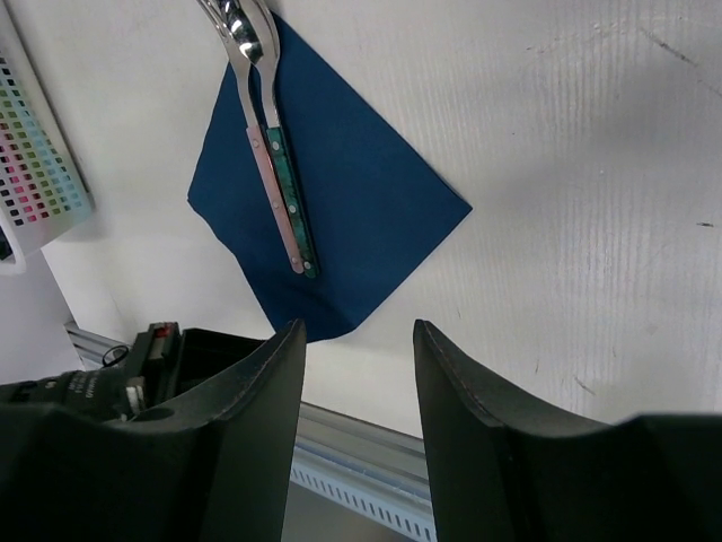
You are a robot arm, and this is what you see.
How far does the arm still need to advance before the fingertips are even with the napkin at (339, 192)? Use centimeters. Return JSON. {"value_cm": 16}
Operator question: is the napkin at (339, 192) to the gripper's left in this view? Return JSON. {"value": true}
